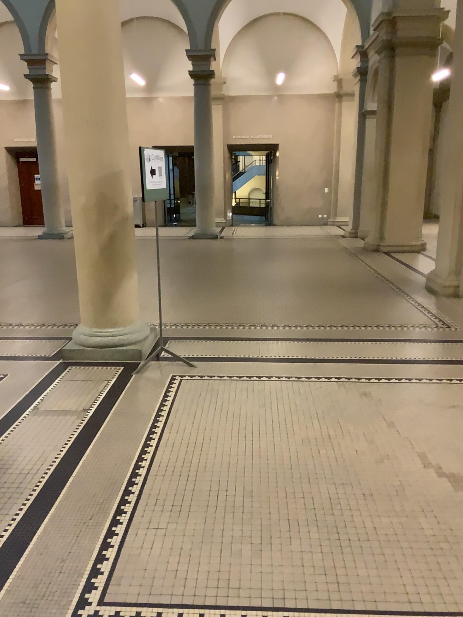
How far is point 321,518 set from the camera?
7.95 feet

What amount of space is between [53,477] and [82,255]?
2.14 metres

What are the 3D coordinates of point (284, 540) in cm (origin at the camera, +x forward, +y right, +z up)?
(229, 24, -106)

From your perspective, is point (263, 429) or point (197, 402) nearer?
point (263, 429)

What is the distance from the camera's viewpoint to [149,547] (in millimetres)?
2252

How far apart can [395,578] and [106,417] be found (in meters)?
2.07

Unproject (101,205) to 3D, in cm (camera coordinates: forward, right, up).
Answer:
(437, -110, 83)

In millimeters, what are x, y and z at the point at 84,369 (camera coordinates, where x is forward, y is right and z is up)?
(4316, -1233, -566)

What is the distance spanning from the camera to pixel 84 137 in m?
4.21

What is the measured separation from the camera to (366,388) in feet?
12.8

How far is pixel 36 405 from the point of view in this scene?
3.65m

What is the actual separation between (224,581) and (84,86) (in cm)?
371

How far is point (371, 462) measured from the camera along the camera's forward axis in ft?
9.45

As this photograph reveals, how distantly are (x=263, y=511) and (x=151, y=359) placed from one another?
2208 millimetres

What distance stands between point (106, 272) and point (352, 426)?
250cm

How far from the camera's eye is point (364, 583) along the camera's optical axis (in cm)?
204

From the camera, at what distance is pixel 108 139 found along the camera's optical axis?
4.30m

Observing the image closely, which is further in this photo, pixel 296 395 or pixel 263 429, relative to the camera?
pixel 296 395

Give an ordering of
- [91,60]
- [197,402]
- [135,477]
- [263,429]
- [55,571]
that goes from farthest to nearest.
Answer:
[91,60]
[197,402]
[263,429]
[135,477]
[55,571]

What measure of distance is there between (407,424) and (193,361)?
1853 millimetres

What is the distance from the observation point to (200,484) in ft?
8.87

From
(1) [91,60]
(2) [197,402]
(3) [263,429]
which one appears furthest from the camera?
(1) [91,60]

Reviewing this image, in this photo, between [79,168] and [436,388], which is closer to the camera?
[436,388]
